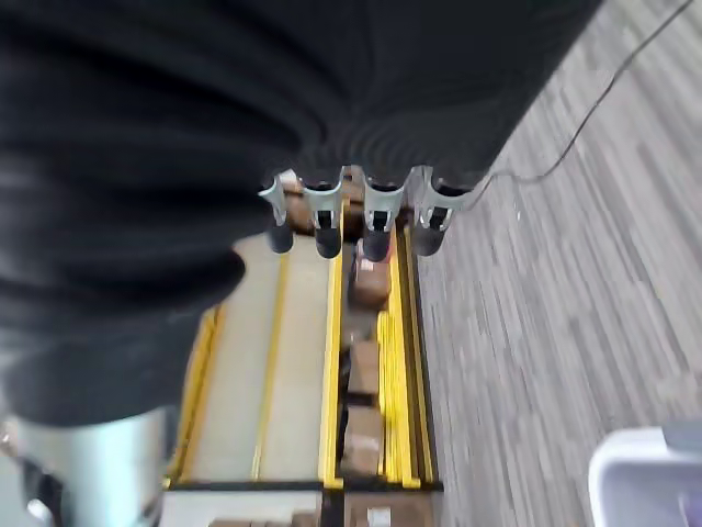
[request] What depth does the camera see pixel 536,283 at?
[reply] The distance between the lens and pixel 536,283 is 1016 millimeters.
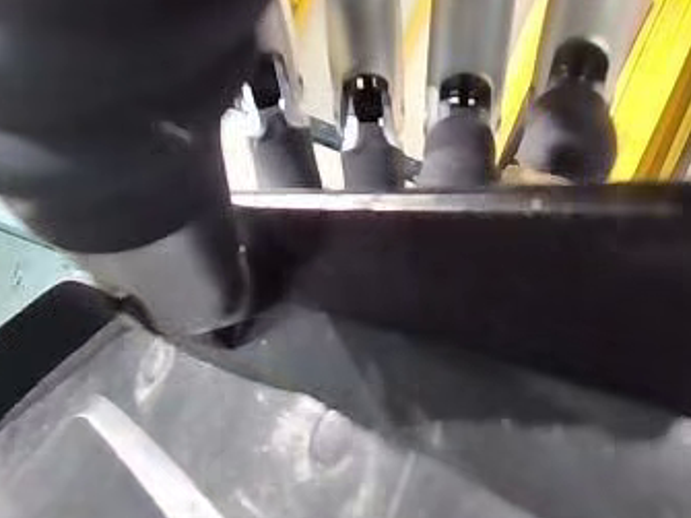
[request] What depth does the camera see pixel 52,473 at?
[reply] The distance between the lens and pixel 52,473 is 166 millimeters.
